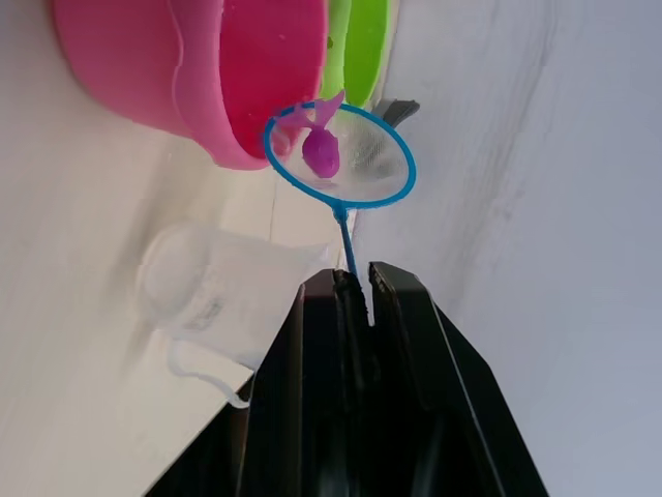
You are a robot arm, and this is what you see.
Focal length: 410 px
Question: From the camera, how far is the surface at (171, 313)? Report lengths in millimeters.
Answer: 264 millimeters

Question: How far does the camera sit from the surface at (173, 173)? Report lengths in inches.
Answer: 10.0 inches

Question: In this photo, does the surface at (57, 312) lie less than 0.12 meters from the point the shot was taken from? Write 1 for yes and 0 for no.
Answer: 0

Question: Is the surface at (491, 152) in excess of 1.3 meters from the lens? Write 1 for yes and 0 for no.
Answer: 0

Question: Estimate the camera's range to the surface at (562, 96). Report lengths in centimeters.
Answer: 58.1 centimeters

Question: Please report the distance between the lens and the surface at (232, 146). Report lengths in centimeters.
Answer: 17.3 centimeters

